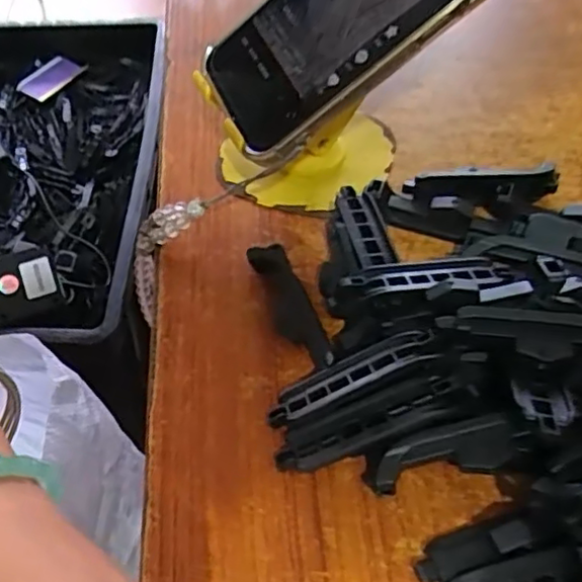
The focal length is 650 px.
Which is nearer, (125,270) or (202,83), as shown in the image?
(202,83)

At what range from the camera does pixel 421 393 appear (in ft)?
0.816

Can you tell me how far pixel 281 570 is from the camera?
0.750ft

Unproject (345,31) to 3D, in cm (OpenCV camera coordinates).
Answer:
(2.3, -11.4, 28.9)

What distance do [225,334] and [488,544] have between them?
0.429 feet

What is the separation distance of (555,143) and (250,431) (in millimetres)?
246

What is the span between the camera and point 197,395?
26.9 centimetres

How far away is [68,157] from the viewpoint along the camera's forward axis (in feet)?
2.819

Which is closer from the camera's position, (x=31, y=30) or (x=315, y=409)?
(x=315, y=409)

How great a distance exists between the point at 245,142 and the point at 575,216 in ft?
0.525

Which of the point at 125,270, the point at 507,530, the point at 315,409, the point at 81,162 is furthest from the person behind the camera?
the point at 81,162

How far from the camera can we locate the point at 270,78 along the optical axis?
303 millimetres

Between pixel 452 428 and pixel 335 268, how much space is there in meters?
0.088

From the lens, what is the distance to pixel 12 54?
95.4 cm

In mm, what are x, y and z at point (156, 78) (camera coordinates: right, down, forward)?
(-194, -304, 906)

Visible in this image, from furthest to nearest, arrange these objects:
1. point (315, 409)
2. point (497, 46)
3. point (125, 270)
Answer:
point (125, 270) > point (497, 46) > point (315, 409)

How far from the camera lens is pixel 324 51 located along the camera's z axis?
0.291 m

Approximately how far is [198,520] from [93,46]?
911 millimetres

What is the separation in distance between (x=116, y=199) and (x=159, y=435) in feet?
1.937

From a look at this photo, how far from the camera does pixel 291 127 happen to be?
0.288 m

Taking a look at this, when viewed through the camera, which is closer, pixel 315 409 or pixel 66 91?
pixel 315 409

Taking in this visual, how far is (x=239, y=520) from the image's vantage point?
0.781 feet

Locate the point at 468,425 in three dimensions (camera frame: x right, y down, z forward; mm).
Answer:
(62, 48, 242)
